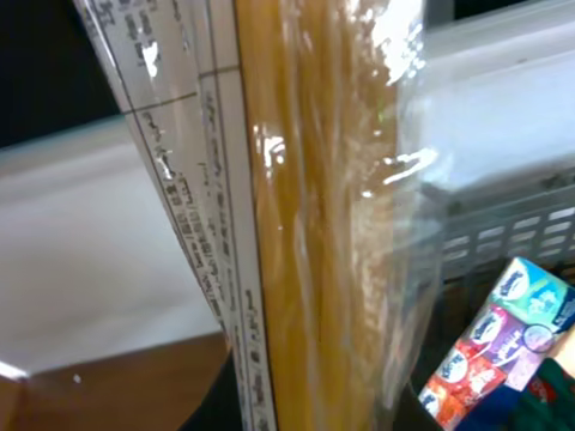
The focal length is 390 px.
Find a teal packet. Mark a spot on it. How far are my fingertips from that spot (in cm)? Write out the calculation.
Where the fingertips would meet: at (312, 354), depth ~ 9.5 cm
Teal packet: at (540, 299), depth ~ 38.3 cm
Forward = object depth - fingertip depth = 38.3 - 9.5 = 28.8 cm
Right of the fingertips ~ 22.3 cm
Down from the fingertips ~ 4.9 cm
Total distance = sqrt(forward**2 + right**2 + down**2) = sqrt(28.8**2 + 22.3**2 + 4.9**2) = 36.8 cm
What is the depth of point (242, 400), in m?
0.06
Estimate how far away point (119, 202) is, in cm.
41.2
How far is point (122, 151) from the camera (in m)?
0.37
